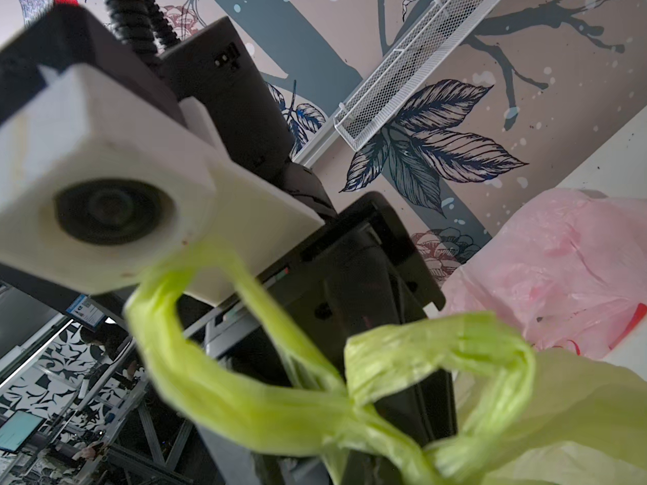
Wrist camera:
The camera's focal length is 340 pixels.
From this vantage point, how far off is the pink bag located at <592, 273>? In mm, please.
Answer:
The pink bag located at <592, 273> sits about 420 mm away.
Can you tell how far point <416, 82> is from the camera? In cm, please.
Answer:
It's 51.8 cm away.
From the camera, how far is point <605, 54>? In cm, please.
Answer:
Roughly 58.2 cm.
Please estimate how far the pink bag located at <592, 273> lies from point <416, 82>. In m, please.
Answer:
Around 0.357 m.
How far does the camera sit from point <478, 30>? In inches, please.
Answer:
Its depth is about 23.0 in.
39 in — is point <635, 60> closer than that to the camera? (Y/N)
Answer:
Y
